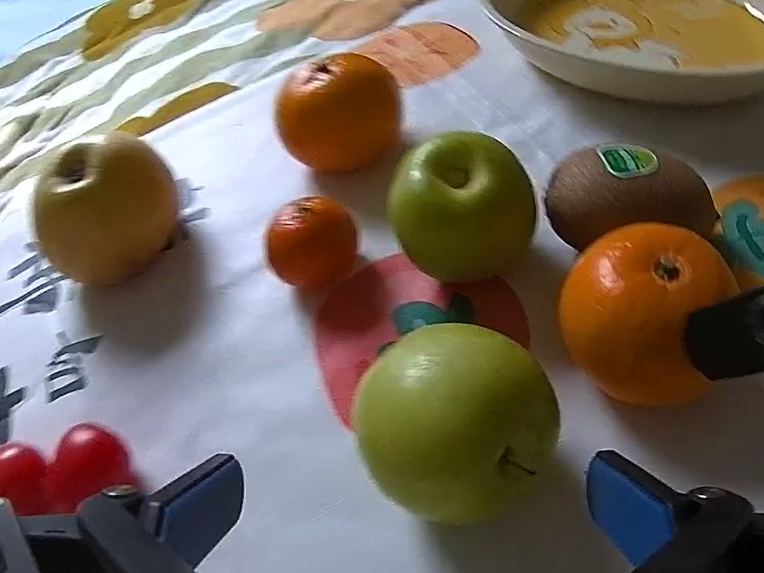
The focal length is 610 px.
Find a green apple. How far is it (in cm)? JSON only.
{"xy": [455, 414], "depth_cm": 14.5}
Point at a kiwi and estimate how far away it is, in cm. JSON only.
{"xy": [609, 185], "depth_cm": 19.6}
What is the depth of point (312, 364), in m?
0.216
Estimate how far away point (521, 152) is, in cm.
26.6
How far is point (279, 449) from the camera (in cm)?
19.8
